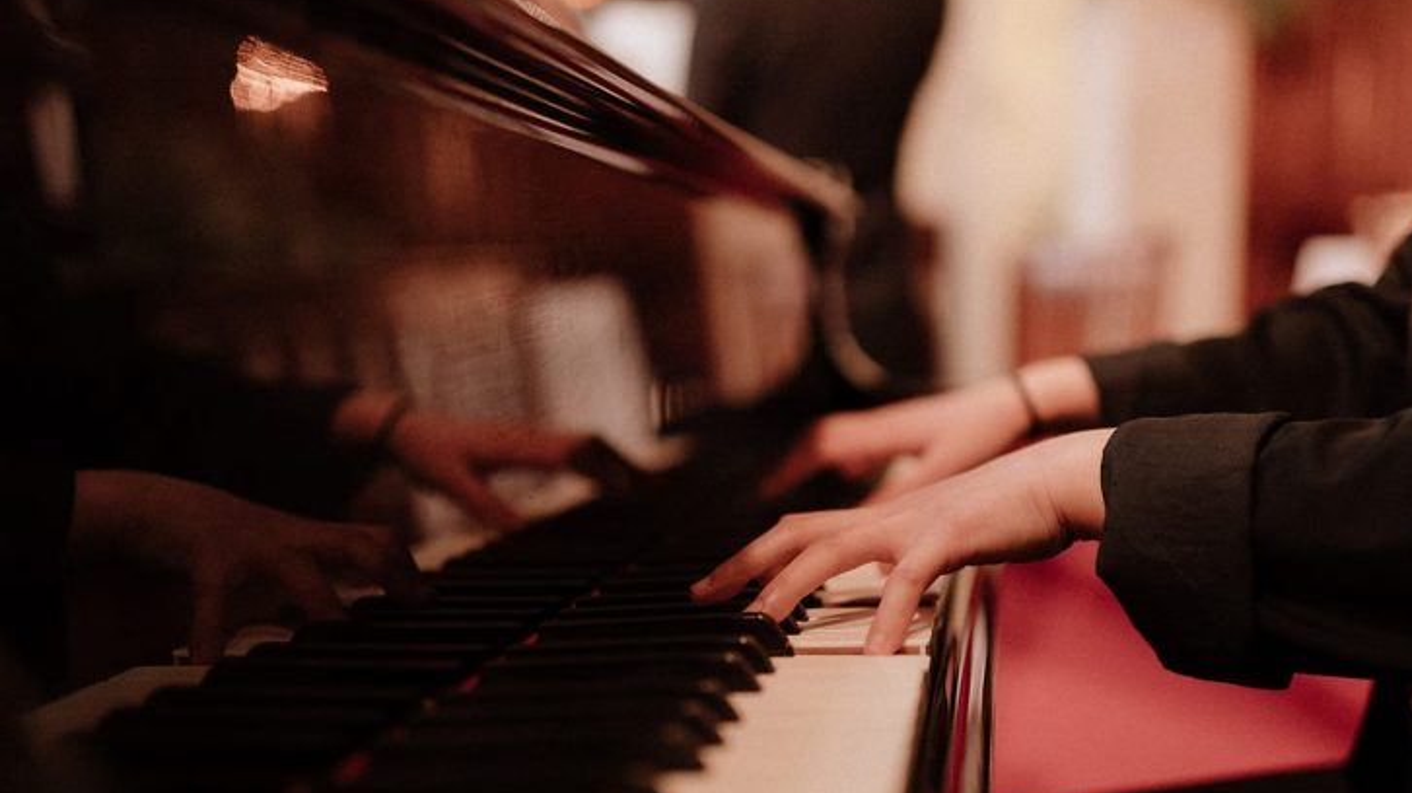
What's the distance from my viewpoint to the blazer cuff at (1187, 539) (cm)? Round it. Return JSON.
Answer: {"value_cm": 51}
